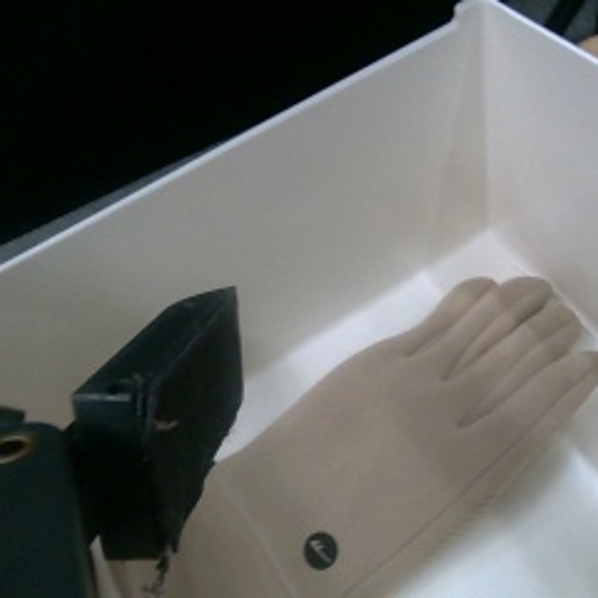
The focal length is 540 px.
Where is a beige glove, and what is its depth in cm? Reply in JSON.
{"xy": [404, 442], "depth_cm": 23.4}
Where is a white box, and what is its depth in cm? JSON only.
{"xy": [487, 158], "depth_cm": 29.0}
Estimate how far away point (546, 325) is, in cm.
26.3
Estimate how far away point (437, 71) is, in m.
0.234
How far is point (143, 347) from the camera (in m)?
0.072
